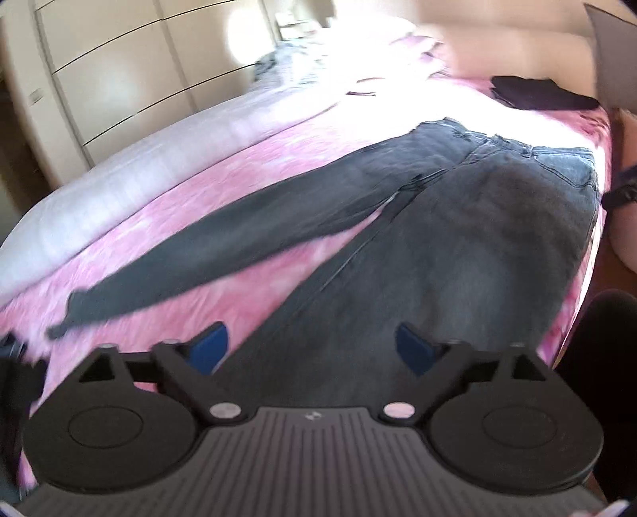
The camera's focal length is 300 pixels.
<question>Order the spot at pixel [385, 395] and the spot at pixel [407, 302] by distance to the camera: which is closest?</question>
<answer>spot at pixel [385, 395]</answer>
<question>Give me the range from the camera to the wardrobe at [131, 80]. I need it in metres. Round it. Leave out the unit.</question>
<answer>1.54</answer>
